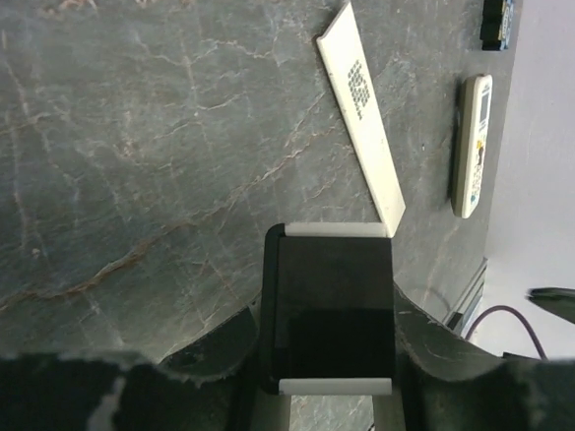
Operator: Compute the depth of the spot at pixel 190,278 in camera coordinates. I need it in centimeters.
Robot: Maybe 14.3 cm.
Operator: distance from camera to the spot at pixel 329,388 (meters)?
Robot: Its depth is about 0.066 m.
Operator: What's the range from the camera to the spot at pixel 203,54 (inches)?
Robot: That's 5.2 in.
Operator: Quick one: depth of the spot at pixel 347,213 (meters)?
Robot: It's about 0.228 m away.
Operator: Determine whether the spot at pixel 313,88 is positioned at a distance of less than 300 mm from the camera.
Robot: yep
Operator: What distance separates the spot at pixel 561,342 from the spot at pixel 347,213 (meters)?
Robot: About 0.664 m.
